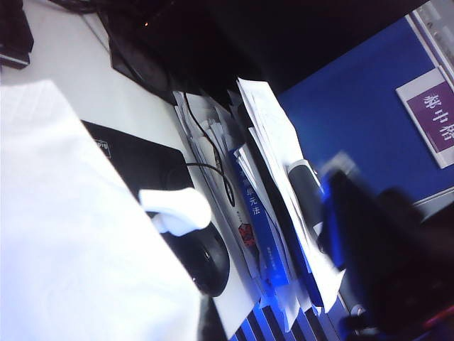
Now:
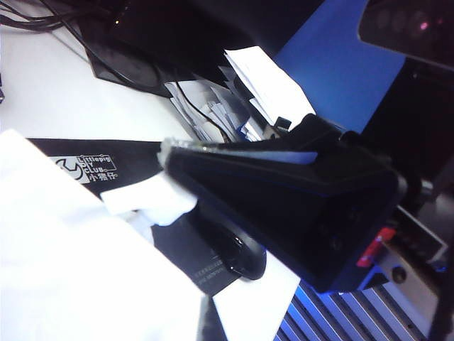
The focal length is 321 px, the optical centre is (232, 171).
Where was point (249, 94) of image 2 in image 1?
[249, 123]
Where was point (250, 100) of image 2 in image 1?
[249, 128]
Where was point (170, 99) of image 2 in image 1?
[174, 107]
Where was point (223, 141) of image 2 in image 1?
[213, 158]
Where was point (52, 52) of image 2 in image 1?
[78, 34]
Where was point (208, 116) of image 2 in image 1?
[206, 132]
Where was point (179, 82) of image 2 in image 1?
[186, 94]
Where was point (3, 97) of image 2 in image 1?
[28, 63]
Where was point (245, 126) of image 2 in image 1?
[238, 150]
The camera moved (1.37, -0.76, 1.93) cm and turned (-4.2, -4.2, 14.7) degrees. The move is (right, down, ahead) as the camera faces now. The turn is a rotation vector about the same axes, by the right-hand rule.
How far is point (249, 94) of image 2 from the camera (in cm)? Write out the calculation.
Same point in image 1: (249, 123)
Lens distortion: small
Without the rotation = (249, 123) rotated by (4.2, 4.2, -14.7) degrees = (257, 93)
Parallax in x = 257 − 249 = 8 px, too small to triangulate
Estimated depth ≈ 49.1 cm
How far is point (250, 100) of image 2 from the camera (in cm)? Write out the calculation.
Same point in image 1: (249, 128)
Lens distortion: small
Without the rotation = (249, 128) rotated by (4.2, 4.2, -14.7) degrees = (258, 98)
Parallax in x = 258 − 250 = 8 px, too small to triangulate
Estimated depth ≈ 47.4 cm
